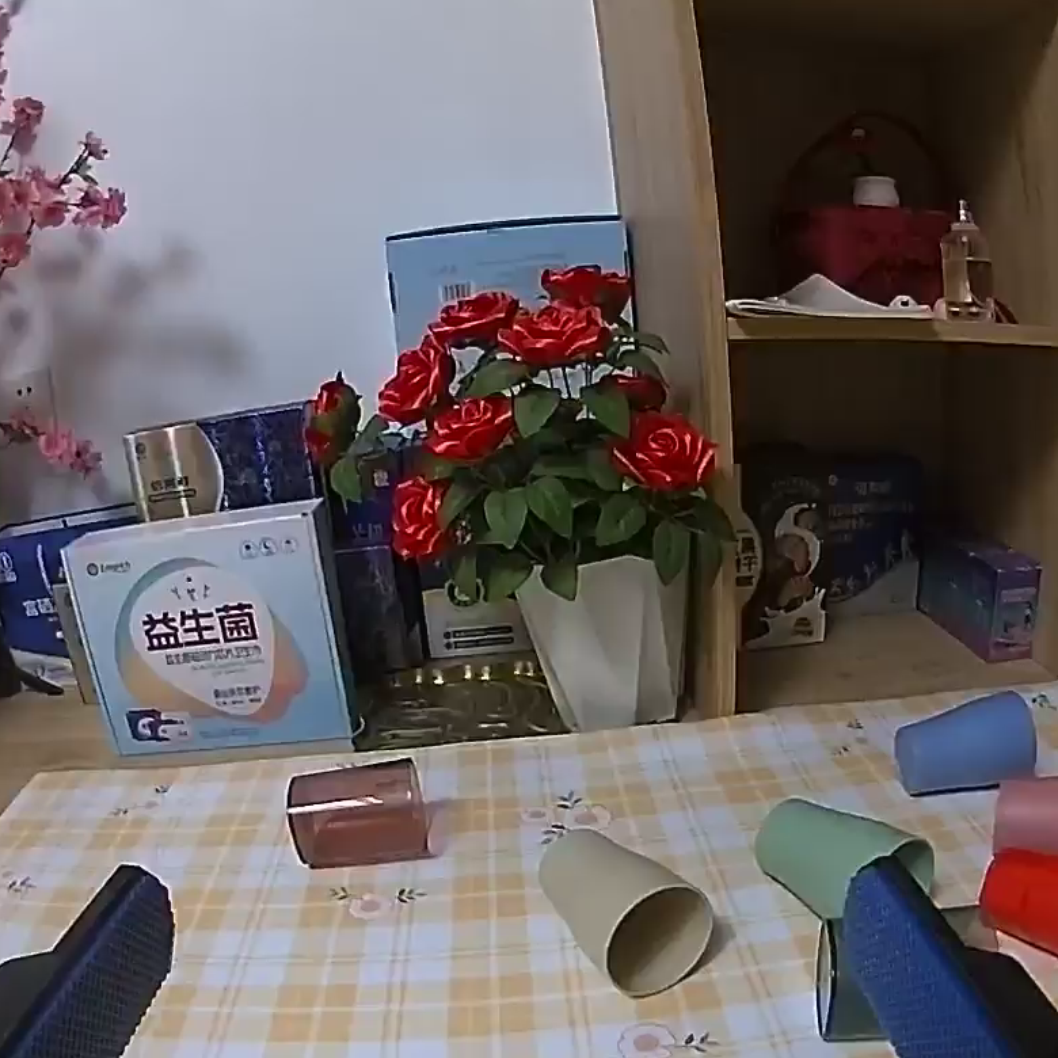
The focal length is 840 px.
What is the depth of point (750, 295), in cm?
91.1
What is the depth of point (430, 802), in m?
0.664
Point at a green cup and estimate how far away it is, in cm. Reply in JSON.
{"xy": [814, 849], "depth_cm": 46.7}
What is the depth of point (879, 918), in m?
0.099
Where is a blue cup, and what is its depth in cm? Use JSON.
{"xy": [980, 745], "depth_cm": 55.6}
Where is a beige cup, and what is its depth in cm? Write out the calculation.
Pixel: (625, 898)
Opposite edges: (582, 947), (662, 867)
Apparent size = sqrt((662 - 582)^2 + (947 - 867)^2) = 113 px
Real size ≈ 6.2 cm
Depth = focal length * real size / apparent size = 840 * 6.2 / 113 = 46.1 cm
